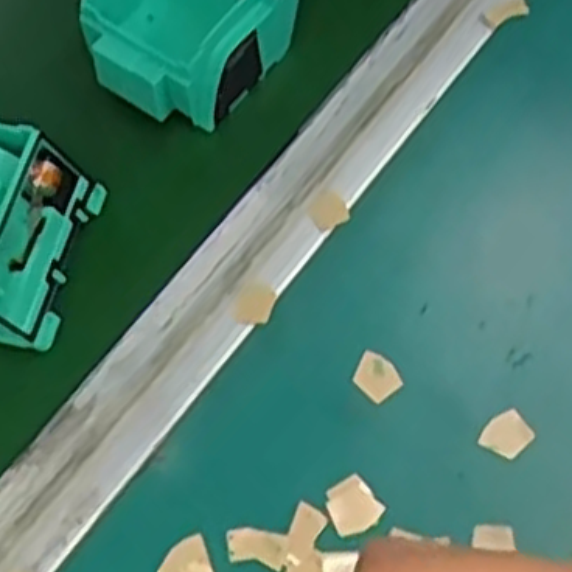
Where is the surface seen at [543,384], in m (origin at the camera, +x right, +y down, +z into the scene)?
(0.091, 0.035, 0.370)

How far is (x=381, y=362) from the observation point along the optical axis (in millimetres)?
379

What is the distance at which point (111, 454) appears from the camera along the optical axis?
1.212 ft

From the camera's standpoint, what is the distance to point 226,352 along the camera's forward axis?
0.384 meters

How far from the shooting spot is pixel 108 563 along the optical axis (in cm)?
35.5

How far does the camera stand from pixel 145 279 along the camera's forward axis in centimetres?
40.8

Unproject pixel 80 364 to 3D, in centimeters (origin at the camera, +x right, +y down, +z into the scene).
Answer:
(-8.0, 3.0, 40.9)

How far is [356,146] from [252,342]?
91 mm

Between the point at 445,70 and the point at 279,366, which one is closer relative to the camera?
the point at 279,366

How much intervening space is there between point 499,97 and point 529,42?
0.033m

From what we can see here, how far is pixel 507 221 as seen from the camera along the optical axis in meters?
0.394

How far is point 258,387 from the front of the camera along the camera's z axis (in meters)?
0.378

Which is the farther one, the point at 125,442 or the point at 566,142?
the point at 566,142

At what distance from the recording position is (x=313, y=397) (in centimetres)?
37.7

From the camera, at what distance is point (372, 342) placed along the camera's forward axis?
383 mm

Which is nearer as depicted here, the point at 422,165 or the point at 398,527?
the point at 398,527

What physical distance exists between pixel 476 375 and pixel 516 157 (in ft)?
0.298

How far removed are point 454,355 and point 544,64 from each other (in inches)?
5.33

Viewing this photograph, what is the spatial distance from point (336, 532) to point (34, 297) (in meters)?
0.140

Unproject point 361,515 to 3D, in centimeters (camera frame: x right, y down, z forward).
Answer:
(2.6, 7.7, 35.7)

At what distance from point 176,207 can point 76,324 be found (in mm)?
60
